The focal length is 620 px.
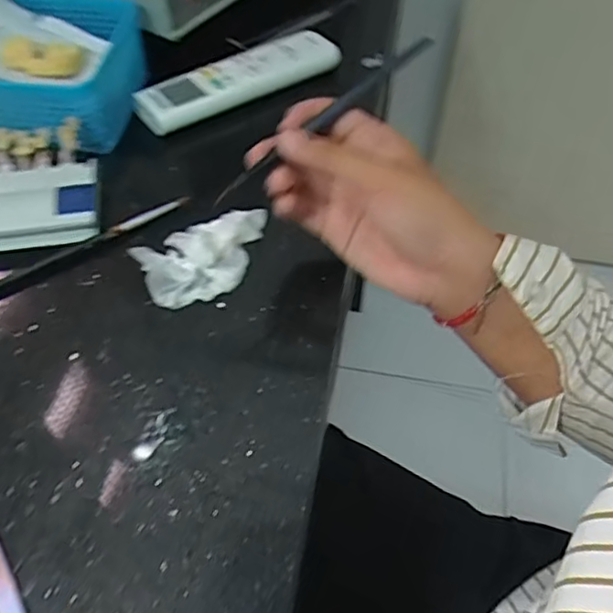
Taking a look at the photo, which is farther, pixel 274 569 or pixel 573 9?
pixel 573 9

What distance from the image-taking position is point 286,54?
20.09 inches

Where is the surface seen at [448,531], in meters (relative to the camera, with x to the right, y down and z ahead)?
(0.109, 0.172, 0.471)

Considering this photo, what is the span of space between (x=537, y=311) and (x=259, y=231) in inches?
6.60

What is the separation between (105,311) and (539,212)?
1226 mm

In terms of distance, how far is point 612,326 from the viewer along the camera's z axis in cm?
33.4

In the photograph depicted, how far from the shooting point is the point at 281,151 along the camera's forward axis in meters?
0.309

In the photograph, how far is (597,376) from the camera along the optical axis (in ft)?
1.100

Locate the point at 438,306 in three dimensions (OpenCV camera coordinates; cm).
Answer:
(7.1, 0.0, 33.0)

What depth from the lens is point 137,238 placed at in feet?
1.233

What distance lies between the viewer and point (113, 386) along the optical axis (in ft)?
1.038

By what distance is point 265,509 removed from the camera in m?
0.278

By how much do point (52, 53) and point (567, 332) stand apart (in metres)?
0.391

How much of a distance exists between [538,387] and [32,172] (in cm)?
33.1

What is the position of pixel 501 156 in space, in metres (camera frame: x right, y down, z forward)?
(0.375, -0.287, 1.183)

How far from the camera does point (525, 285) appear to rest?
312mm

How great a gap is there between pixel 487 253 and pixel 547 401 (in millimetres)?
97

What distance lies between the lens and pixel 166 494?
0.281 meters

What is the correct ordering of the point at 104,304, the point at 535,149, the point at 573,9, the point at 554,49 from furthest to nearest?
the point at 535,149 → the point at 554,49 → the point at 573,9 → the point at 104,304

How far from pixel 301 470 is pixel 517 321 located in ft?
0.447

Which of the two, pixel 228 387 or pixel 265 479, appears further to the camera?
pixel 228 387

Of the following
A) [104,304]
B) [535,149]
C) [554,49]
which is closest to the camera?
[104,304]
